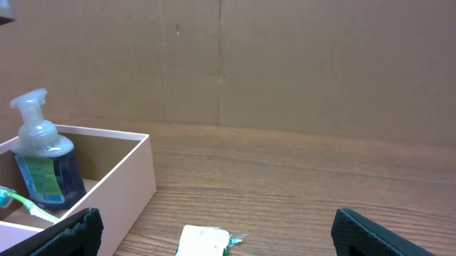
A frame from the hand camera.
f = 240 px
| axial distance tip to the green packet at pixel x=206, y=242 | 5 inches. |
